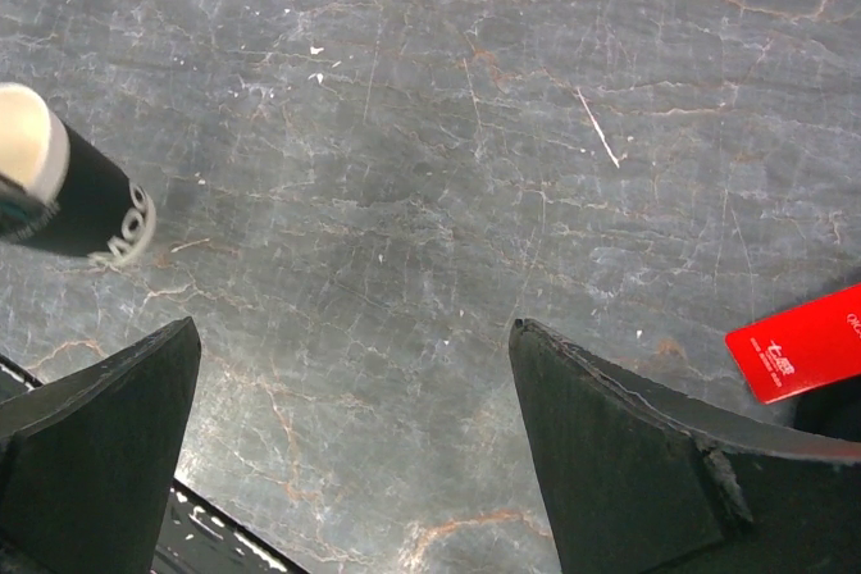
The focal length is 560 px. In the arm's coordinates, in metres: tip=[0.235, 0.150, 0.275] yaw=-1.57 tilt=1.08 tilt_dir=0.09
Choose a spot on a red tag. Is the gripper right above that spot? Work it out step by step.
Red tag: pixel (834, 337)
Spot straight below the gripper: (415, 356)
Error right in the picture ≈ 0.267 m
Error up in the picture ≈ 0.011 m
Picture right, in the arm's axes = (cos(yaw), sin(yaw)) = (cos(-1.57), sin(-1.57)) = (0.001, -1.000)
Picture up, in the arm's axes = (-sin(yaw), cos(yaw)) = (1.000, 0.001)
Move = error right × picture right + error up × picture up = 0.267 × (0.001, -1.000) + 0.011 × (1.000, 0.001) = (0.011, -0.267) m
Goal = tip + move = (0.235, 0.150) + (0.011, -0.267) = (0.246, -0.117) m
Length of the move = √(0.011² + (-0.267)²) = 0.267 m
Lined up (within 0.02 m)? 0.267 ≥ 0.02, so no
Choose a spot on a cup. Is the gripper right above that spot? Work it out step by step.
Cup: pixel (95, 224)
Spot straight below the gripper: (415, 356)
Error right in the picture ≈ -0.181 m
Error up in the picture ≈ 0.074 m
Picture right, in the arm's axes = (cos(yaw), sin(yaw)) = (cos(-1.57), sin(-1.57)) = (0.001, -1.000)
Picture up, in the arm's axes = (-sin(yaw), cos(yaw)) = (1.000, 0.001)
Move = error right × picture right + error up × picture up = -0.181 × (0.001, -1.000) + 0.074 × (1.000, 0.001) = (0.074, 0.181) m
Goal = tip + move = (0.235, 0.150) + (0.074, 0.181) = (0.309, 0.331) m
Length of the move = √(0.074² + 0.181²) = 0.196 m
Lined up (within 0.02 m)? 0.196 ≥ 0.02, so no
